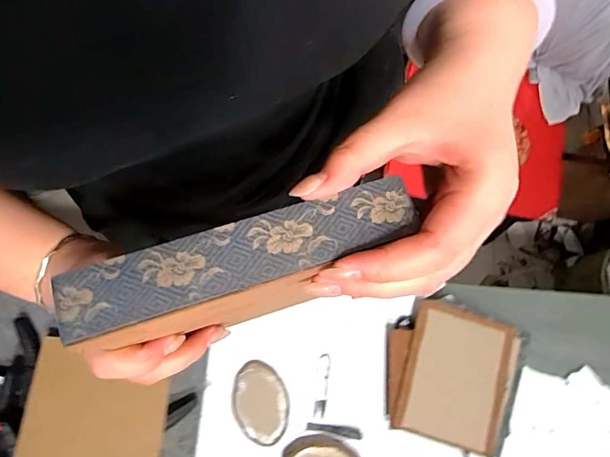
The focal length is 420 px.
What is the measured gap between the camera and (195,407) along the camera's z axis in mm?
685

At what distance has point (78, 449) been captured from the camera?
1.980 feet

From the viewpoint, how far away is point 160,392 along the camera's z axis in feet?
2.103

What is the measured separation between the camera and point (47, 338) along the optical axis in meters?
0.658

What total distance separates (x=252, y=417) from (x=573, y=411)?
0.524 metres

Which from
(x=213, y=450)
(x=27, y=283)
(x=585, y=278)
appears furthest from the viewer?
(x=585, y=278)

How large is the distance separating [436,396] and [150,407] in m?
0.441

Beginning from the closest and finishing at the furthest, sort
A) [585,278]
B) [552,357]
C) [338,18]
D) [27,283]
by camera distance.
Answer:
[338,18] → [27,283] → [552,357] → [585,278]

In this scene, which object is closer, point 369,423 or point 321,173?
point 321,173

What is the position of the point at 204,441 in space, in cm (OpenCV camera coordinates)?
(-16.3, 34.3, 68.2)

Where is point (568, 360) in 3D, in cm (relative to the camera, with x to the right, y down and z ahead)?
(44.0, 22.2, 76.1)

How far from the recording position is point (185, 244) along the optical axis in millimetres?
191

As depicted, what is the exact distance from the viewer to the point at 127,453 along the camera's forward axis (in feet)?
2.009

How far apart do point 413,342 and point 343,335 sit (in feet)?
0.370

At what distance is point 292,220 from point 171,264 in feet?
0.193

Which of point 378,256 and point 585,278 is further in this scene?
point 585,278

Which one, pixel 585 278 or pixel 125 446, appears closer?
pixel 125 446

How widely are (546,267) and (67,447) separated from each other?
60.08 inches

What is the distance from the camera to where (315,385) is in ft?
2.323

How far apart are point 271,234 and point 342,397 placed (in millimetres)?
582

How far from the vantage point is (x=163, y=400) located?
64.0 cm

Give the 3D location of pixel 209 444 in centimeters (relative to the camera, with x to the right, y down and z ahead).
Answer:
(-15.5, 34.7, 68.2)

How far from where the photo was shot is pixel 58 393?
2.044ft
